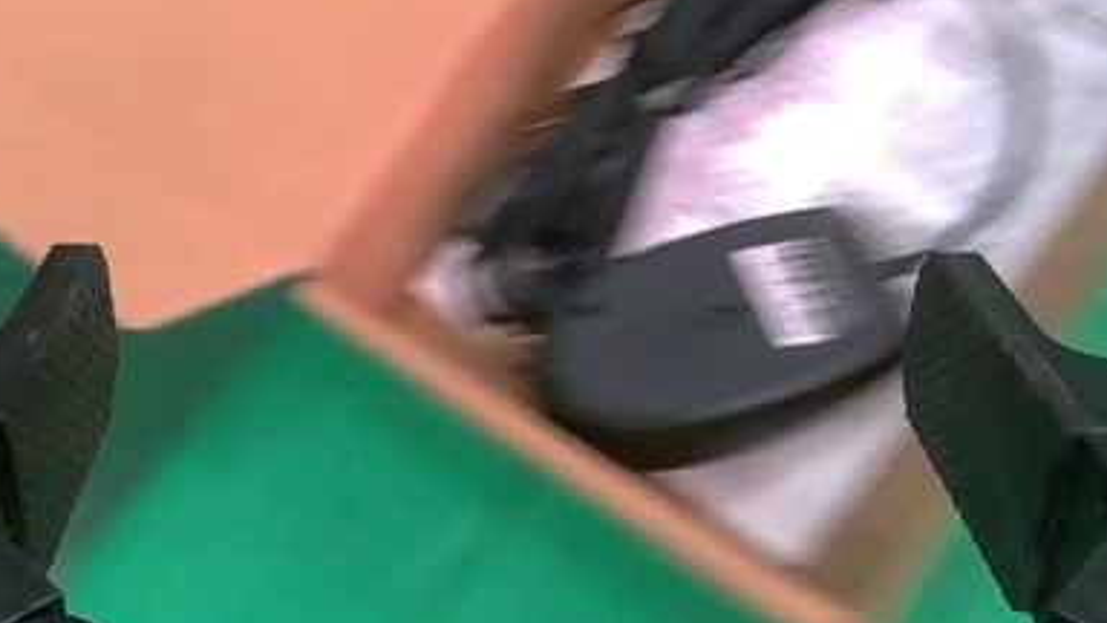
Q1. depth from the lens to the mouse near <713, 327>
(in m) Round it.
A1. It's about 0.34 meters away.

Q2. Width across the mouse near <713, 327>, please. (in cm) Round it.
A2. roughly 5 centimeters

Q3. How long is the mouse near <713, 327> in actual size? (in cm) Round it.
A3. Approximately 10 centimeters.

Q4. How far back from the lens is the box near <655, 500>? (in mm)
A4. The camera is 325 millimeters from the box near <655, 500>.

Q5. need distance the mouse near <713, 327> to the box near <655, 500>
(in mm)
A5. ~50 millimeters

